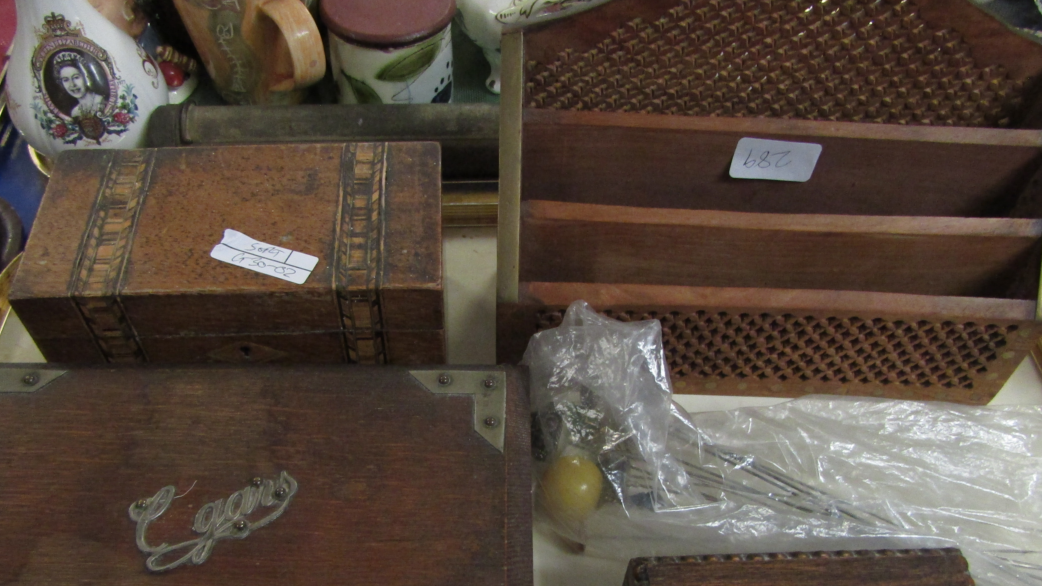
Need depth of the maroon lid near (386,6) from the camera. Round it.
Answer:
25 inches
